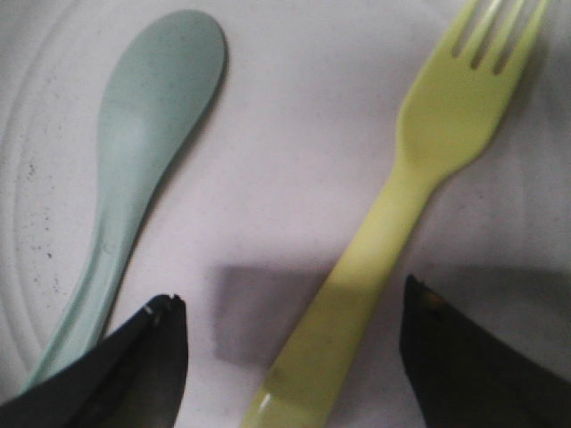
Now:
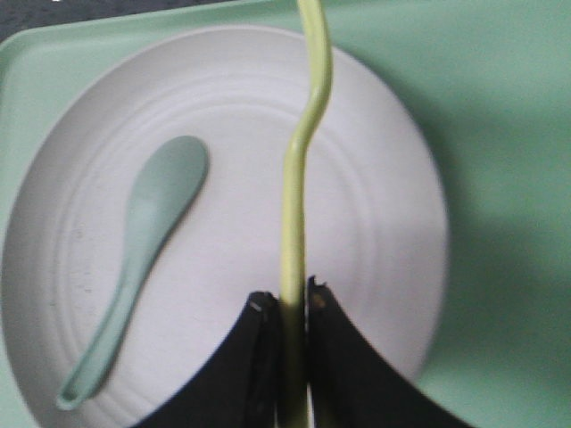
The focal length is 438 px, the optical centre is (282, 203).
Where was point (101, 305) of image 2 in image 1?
[70, 273]
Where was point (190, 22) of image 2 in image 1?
out of view
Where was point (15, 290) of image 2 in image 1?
out of view
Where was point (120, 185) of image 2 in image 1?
[90, 92]
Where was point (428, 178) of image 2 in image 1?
out of view
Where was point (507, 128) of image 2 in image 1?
out of view
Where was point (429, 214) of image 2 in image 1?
out of view
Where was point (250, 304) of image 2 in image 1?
on the gripper
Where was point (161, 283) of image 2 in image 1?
[159, 242]
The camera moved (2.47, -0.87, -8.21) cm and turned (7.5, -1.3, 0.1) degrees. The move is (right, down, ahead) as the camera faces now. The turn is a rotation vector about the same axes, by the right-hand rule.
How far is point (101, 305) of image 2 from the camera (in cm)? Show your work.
Same point in image 1: (70, 273)
Lens distortion: small
With the camera's turn undone = (70, 273) rotated by (-7.5, 1.3, -0.1) degrees = (76, 333)
Disparity in y = 333 - 305 = 28 px
Pixels from centre = 333 - 203 = 130 px
Depth = (focal length * move down - pixels from centre * move ahead) / disparity = (438 * (-0.87) - 130 * (-8.21)) / 28 = (-381.06 - (-1067.3)) / 28 = 686.24 / 28 = 24.5 cm
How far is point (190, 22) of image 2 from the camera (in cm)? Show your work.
Same point in image 1: out of view, so can't triangulate
Depth by eye: about 25.6 cm
